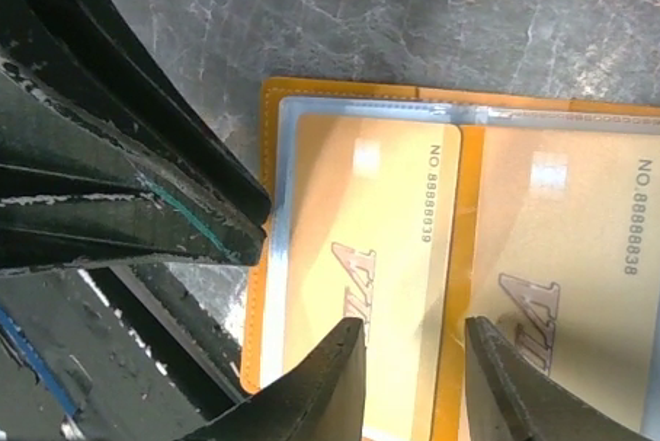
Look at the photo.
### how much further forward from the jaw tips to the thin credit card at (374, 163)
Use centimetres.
4.4 centimetres or so.

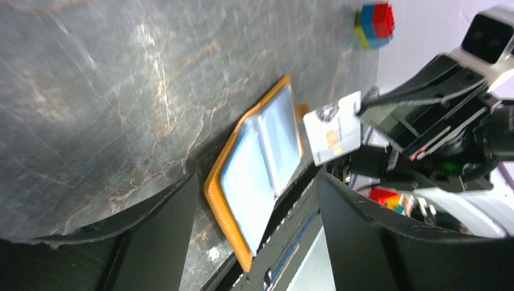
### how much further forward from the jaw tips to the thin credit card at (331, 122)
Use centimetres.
9.2 centimetres or so.

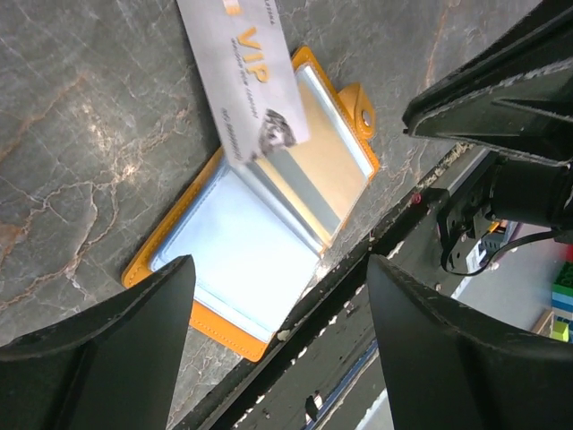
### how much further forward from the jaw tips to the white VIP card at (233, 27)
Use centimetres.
10.8 centimetres or so.

